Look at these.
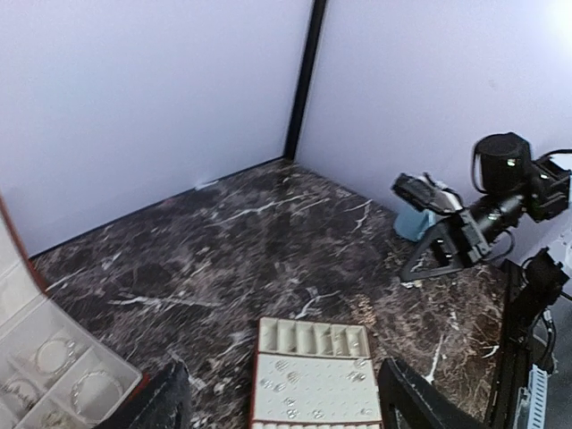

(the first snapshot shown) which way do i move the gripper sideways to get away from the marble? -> right
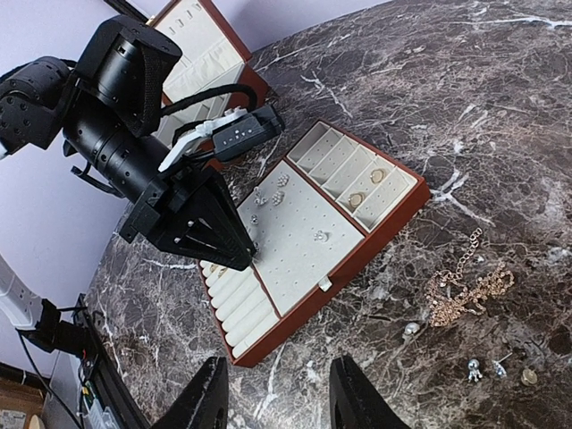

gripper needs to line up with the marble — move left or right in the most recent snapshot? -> right
